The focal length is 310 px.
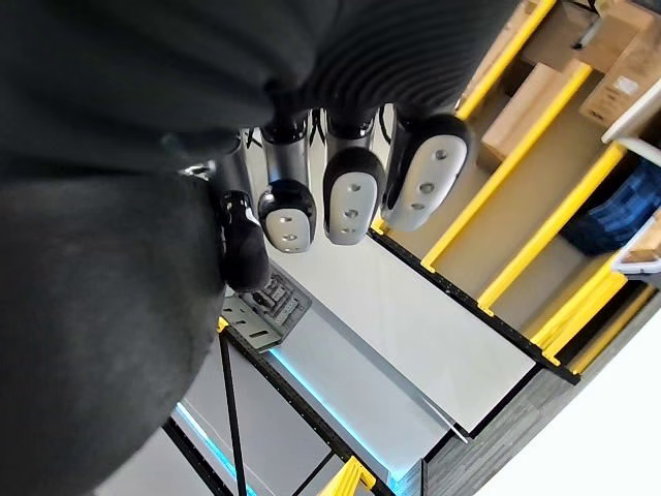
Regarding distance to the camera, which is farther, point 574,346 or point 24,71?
point 574,346

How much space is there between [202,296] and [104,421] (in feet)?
0.104

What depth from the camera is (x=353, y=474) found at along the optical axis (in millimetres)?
774

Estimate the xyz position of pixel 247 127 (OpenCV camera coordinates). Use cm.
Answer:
(-1.5, -2.8, 6.5)

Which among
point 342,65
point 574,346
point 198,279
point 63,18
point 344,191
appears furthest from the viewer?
point 574,346

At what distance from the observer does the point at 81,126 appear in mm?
48

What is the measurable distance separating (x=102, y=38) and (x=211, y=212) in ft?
0.161

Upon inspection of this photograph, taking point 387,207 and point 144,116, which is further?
point 387,207

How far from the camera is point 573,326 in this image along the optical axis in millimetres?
1348

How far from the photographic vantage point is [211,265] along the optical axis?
0.082 metres

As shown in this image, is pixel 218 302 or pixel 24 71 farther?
pixel 218 302

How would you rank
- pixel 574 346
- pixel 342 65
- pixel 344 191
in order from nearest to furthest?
pixel 342 65, pixel 344 191, pixel 574 346

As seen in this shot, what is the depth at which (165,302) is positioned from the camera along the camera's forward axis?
0.070 metres

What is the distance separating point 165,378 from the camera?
0.071 meters

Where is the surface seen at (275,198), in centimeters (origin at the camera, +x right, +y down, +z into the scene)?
(-1.4, -2.0, 10.1)

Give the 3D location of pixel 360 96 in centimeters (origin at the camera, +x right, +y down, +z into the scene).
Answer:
(0.9, -3.4, 6.5)

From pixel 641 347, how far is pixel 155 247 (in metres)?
0.323

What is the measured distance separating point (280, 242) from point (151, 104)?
0.228 ft

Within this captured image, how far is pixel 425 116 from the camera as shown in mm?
76

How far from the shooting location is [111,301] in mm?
61

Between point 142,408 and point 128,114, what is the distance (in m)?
0.058

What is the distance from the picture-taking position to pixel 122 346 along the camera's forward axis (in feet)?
0.207
